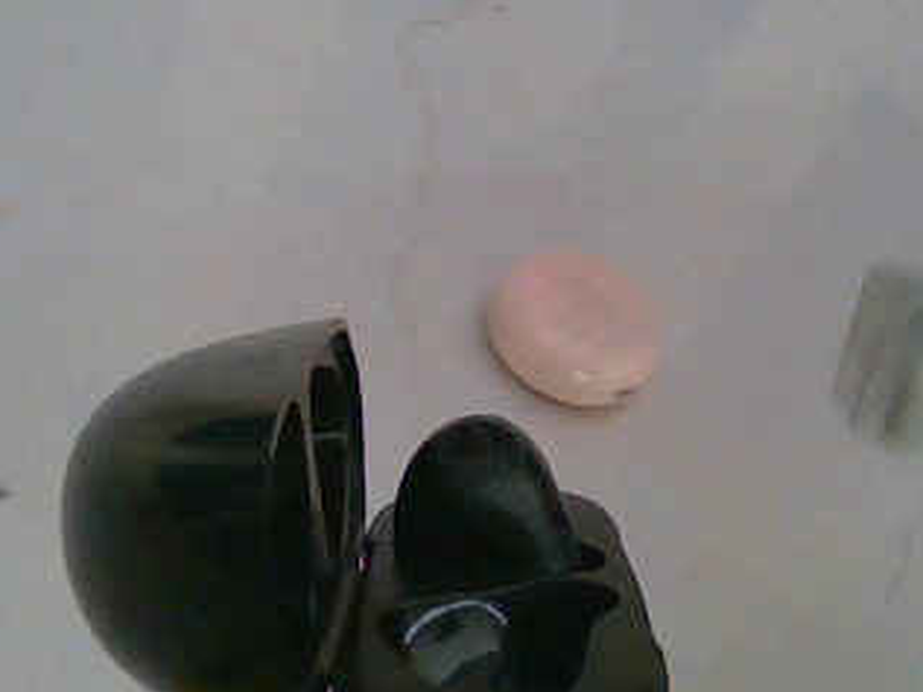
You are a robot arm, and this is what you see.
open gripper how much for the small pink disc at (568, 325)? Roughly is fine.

47 mm

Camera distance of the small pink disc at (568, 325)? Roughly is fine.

309 mm

